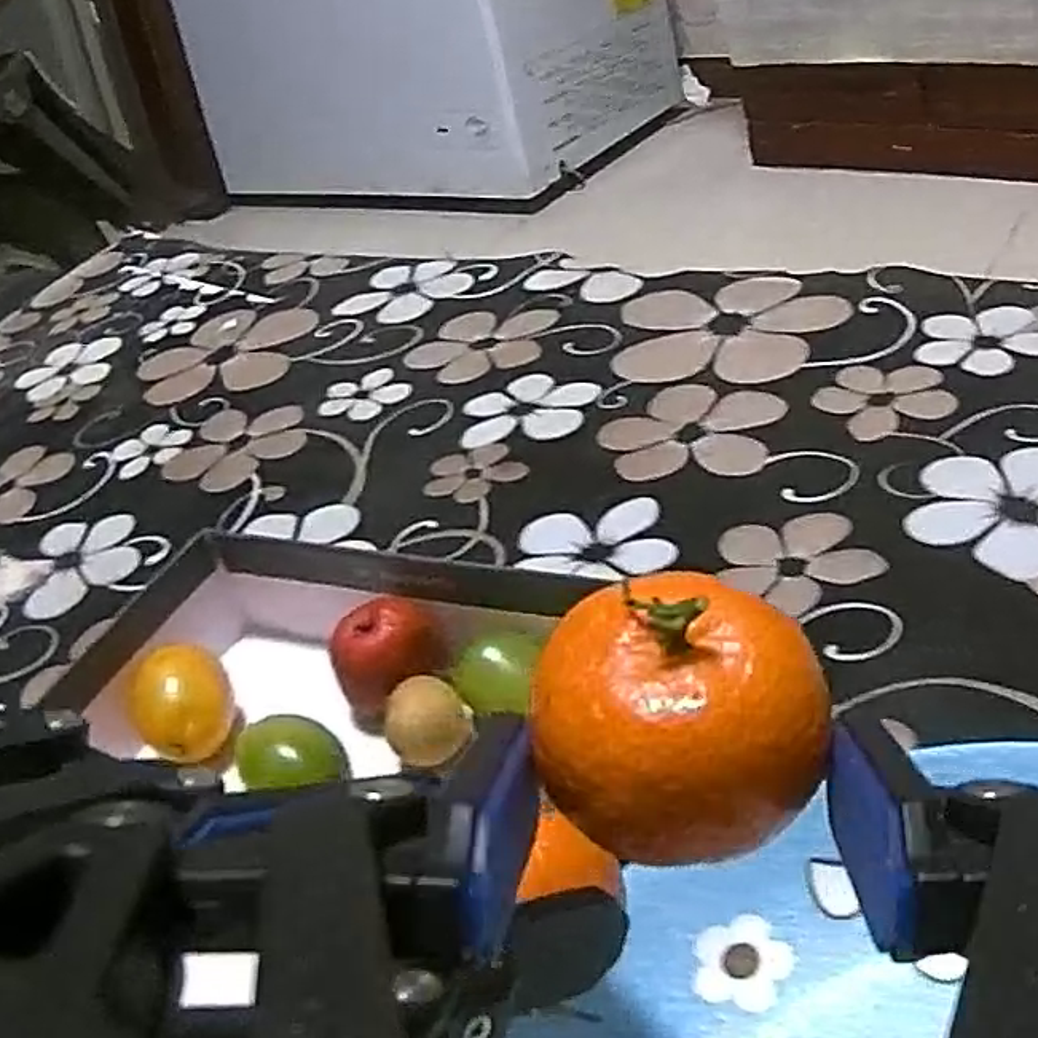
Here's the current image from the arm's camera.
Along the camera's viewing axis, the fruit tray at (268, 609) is three hundred eighty millimetres out.
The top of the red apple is thirty-six millimetres above the table.
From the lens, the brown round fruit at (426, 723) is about three hundred fourteen millimetres away.
